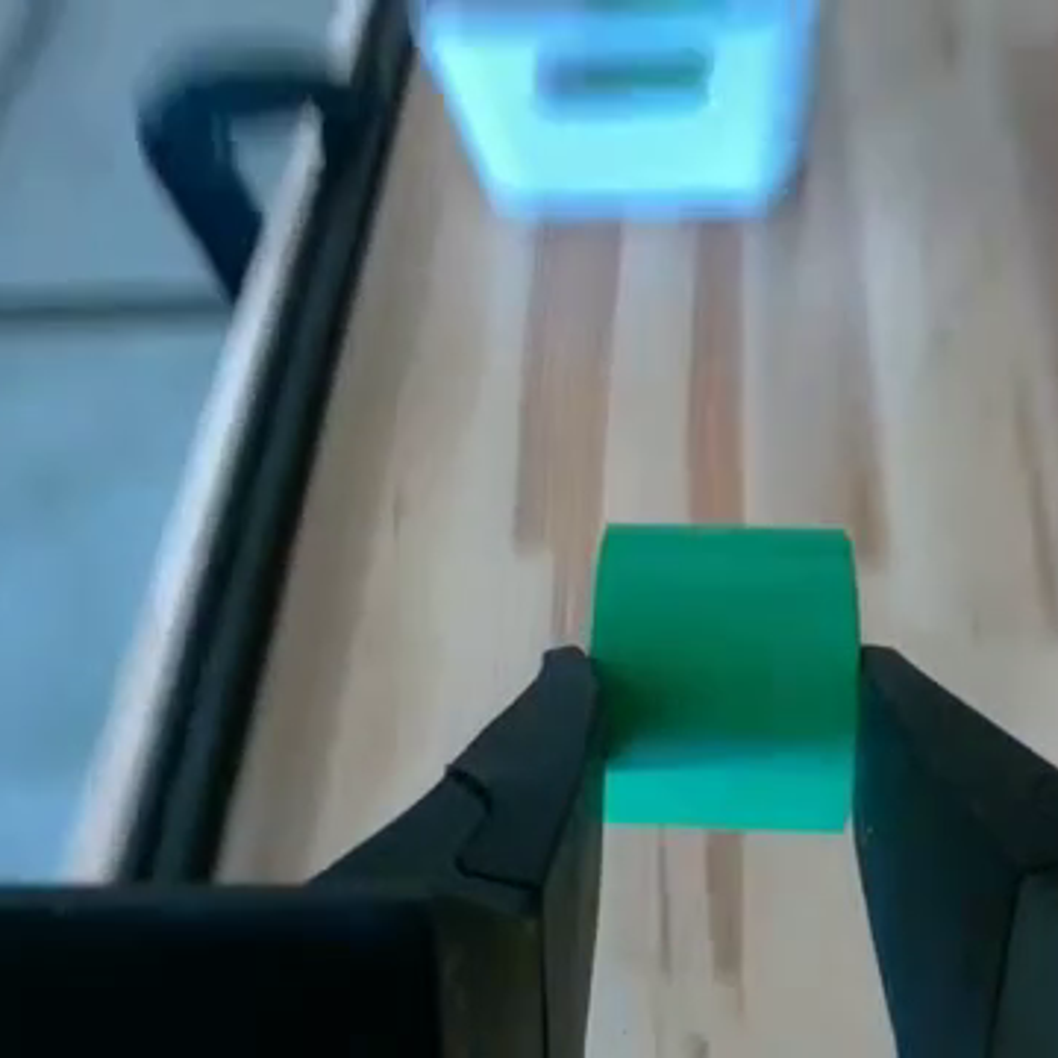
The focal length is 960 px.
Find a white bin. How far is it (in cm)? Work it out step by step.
Pixel: (627, 101)
Endpoints: (451, 110), (806, 110)
Apparent size = 806 - 451 = 355 px
Actual size ≈ 12.3 cm
Distance from the camera = focal length × actual size / apparent size = 960 × 12.3 / 355 = 33.3 cm
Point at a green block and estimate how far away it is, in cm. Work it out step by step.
Pixel: (727, 606)
Endpoints: (724, 527), (724, 827)
Apparent size = 827 - 527 = 300 px
Actual size ≈ 3.5 cm
Distance from the camera = focal length × actual size / apparent size = 960 × 3.5 / 300 = 11.2 cm
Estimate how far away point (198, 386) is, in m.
1.524
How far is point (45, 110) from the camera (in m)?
1.960
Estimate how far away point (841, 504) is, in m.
0.292
